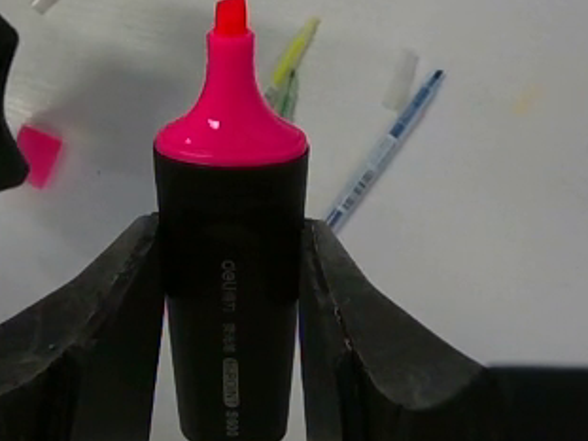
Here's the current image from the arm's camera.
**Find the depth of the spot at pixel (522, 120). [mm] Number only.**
389

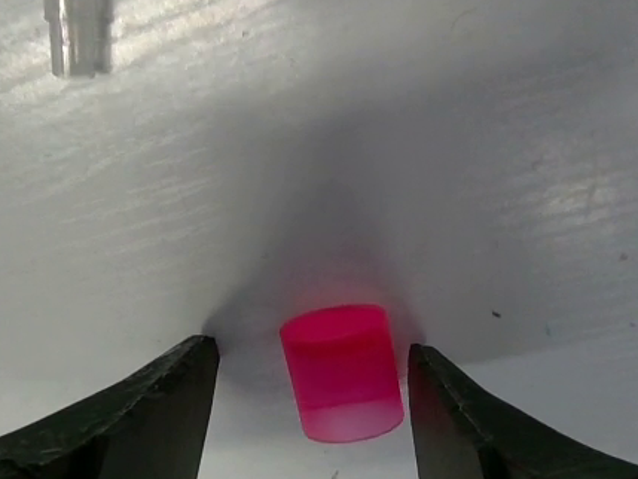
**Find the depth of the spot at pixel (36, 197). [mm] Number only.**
137

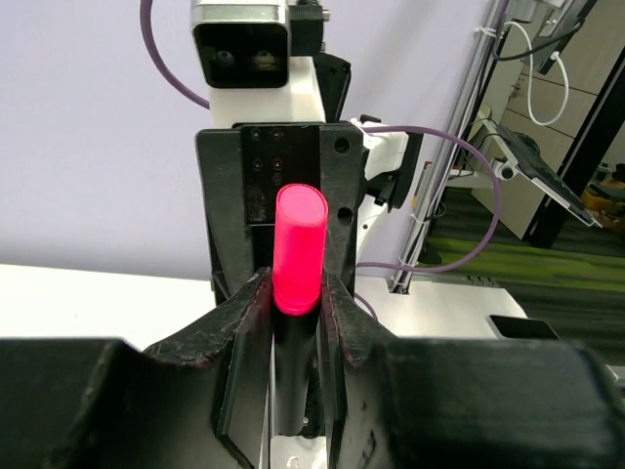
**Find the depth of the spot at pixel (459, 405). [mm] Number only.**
30

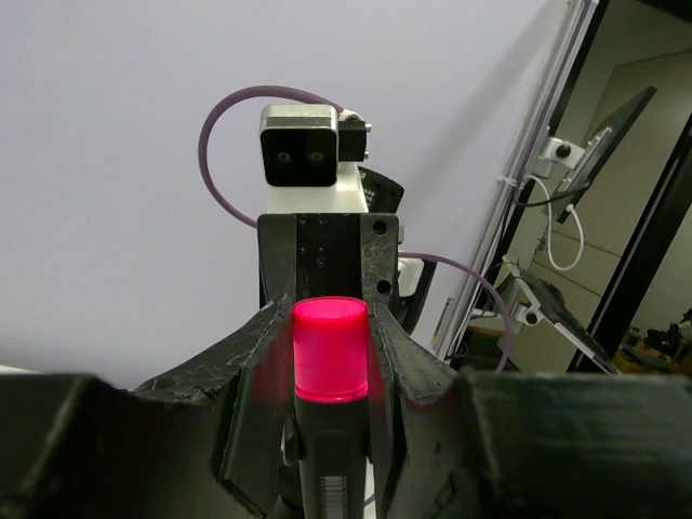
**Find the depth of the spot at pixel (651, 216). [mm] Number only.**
2712

